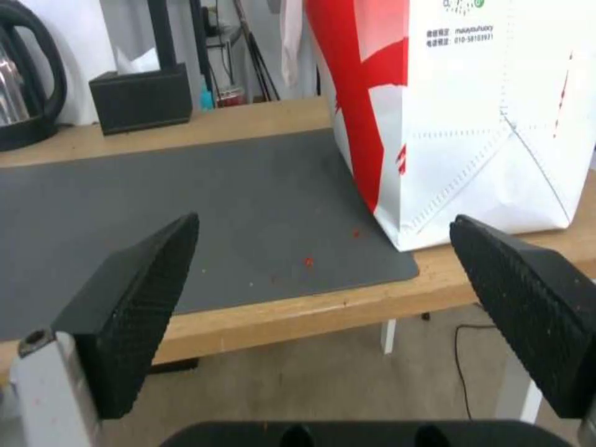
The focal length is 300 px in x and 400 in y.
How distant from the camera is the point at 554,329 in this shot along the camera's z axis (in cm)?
7.6

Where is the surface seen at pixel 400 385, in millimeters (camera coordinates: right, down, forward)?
(392, 468, 1159)

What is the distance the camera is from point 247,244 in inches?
13.84

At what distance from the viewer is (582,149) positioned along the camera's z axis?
288 mm

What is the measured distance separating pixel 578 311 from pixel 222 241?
0.329 m

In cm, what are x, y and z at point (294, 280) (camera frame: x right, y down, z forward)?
(-0.4, 4.2, 30.4)

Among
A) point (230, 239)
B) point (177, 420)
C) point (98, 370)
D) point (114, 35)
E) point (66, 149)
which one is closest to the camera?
point (98, 370)

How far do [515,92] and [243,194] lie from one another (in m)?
0.336

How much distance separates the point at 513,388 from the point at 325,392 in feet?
2.327

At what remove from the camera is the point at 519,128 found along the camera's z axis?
0.279 m

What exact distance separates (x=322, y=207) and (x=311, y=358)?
0.951 meters

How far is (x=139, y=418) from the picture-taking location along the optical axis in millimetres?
1035

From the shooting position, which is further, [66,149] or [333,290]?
[66,149]

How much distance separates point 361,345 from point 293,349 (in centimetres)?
29.2

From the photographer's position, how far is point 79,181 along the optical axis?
0.510 meters

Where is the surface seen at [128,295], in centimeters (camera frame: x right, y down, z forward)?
(-4.4, 1.4, 7.7)

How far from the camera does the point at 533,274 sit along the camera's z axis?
0.276ft

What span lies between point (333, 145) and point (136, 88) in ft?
1.573

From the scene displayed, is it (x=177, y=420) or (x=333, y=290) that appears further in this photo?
(x=177, y=420)

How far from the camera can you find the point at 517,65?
263 millimetres

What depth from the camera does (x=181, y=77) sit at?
71.3cm

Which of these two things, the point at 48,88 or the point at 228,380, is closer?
the point at 48,88

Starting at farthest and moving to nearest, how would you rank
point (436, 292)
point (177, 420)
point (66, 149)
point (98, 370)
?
point (177, 420) > point (66, 149) > point (436, 292) > point (98, 370)
